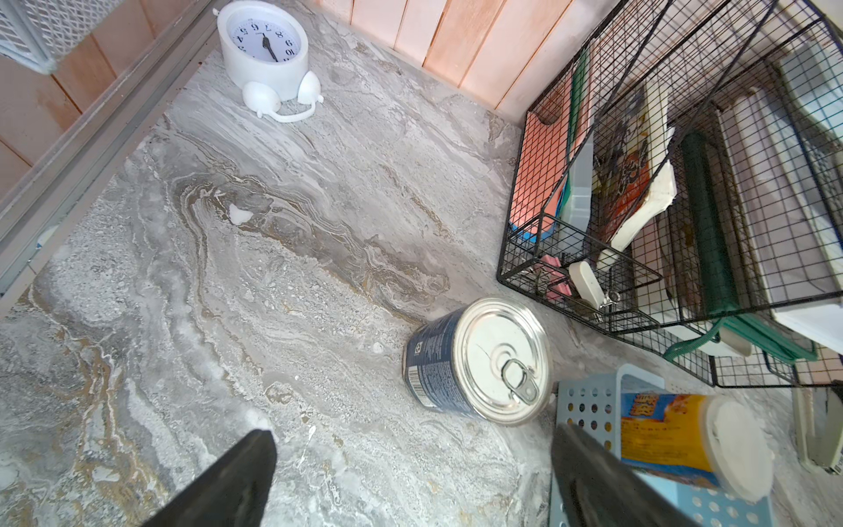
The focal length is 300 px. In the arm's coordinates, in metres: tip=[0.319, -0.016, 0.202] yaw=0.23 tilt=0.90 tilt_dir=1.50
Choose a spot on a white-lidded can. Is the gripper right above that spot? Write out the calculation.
White-lidded can: pixel (475, 355)
Going straight down, the gripper lands at: (338, 409)
Gap right in the image ≈ 0.078 m
Gap up in the image ≈ 0.035 m
Image right, in the arm's axes = (cos(yaw), sin(yaw)) = (cos(0.23), sin(0.23)) = (0.974, 0.228)
Image up, in the arm's axes = (-sin(yaw), cos(yaw)) = (-0.228, 0.974)
Move = gap right × image right + gap up × image up = 0.078 × (0.974, 0.228) + 0.035 × (-0.228, 0.974) = (0.068, 0.052) m
Target = tip + move = (0.319, -0.016) + (0.068, 0.052) = (0.387, 0.036) m
Length of the move = √(0.068² + 0.052²) = 0.086 m
Lined up (within 0.02 m)? 0.086 ≥ 0.02, so no
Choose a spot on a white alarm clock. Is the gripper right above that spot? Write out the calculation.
White alarm clock: pixel (261, 35)
Going straight down, the gripper lands at: (338, 409)
Gap right in the image ≈ -0.118 m
Gap up in the image ≈ 0.350 m
Image right, in the arm's axes = (cos(yaw), sin(yaw)) = (cos(0.23), sin(0.23)) = (0.974, 0.228)
Image up, in the arm's axes = (-sin(yaw), cos(yaw)) = (-0.228, 0.974)
Move = gap right × image right + gap up × image up = -0.118 × (0.974, 0.228) + 0.350 × (-0.228, 0.974) = (-0.195, 0.314) m
Target = tip + move = (0.319, -0.016) + (-0.195, 0.314) = (0.124, 0.298) m
Length of the move = √((-0.195)² + 0.314²) = 0.370 m
Lined up (within 0.02 m)? 0.370 ≥ 0.02, so no
